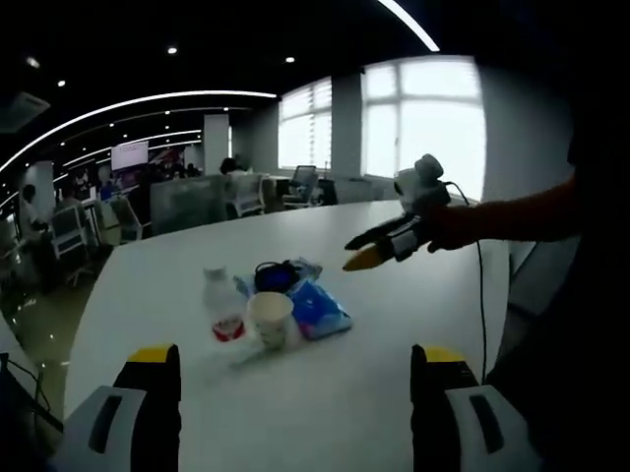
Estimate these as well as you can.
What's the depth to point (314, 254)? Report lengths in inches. It's 25.5 inches away.
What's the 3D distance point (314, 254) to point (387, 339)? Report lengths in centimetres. Approximately 36.5 centimetres.
